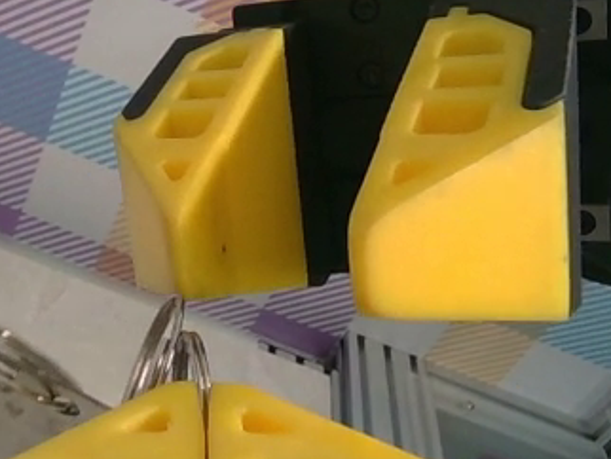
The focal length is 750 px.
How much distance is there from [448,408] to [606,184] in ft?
2.09

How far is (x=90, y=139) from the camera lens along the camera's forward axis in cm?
67.1

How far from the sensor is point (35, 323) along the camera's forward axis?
0.61m

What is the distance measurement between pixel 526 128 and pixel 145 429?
0.07 m

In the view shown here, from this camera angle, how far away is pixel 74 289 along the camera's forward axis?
65.9 centimetres

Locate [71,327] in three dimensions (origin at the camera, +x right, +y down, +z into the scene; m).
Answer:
(-0.199, 0.083, 0.625)

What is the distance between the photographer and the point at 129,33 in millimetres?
611

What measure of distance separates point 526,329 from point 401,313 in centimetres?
72.0

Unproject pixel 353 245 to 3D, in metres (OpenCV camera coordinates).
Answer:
(0.006, 0.002, 0.100)

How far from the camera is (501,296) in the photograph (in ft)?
0.36

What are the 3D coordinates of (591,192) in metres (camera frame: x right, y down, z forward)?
(0.062, -0.009, 0.173)

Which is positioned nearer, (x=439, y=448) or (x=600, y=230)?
(x=600, y=230)

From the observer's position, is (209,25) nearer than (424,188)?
No

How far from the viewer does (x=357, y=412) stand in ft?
2.33

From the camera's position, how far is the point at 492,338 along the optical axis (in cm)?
79.7

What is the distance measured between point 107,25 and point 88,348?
0.27 m

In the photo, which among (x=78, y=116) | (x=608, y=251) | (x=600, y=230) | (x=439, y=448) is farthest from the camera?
(x=439, y=448)

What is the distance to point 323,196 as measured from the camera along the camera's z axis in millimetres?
181

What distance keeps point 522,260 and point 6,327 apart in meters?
0.56

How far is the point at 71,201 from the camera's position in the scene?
0.71 meters

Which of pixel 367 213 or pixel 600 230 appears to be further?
pixel 600 230

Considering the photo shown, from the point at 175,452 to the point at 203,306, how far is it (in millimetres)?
701

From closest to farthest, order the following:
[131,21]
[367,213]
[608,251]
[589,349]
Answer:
[367,213] → [608,251] → [131,21] → [589,349]
